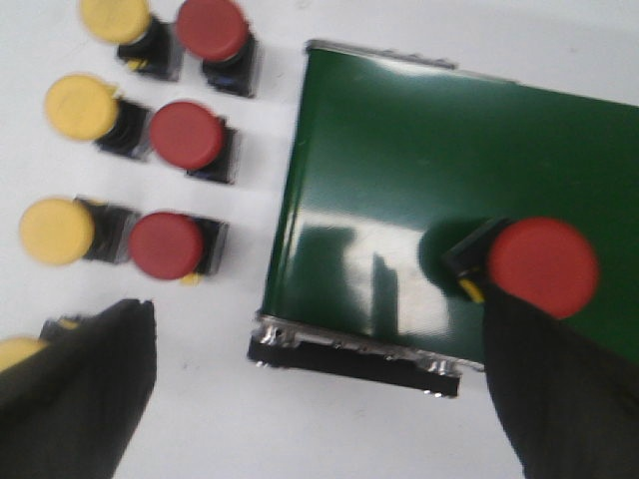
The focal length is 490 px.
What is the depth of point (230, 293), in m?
0.329
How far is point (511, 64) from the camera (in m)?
0.328
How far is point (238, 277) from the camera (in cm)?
32.9
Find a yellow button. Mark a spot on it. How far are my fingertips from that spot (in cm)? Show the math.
Where the fingertips would meet: at (318, 359), depth ≈ 11.6 cm
Yellow button: at (56, 225), depth ≈ 26.0 cm
Forward = object depth − fingertip depth = 26.0 − 11.6 = 14.4 cm
Right of the fingertips ≈ -13.8 cm
Down from the fingertips ≈ -3.0 cm
Distance = √(forward² + right² + down²) = √(14.4² + (-13.8)² + (-3.0)²) = 20.2 cm
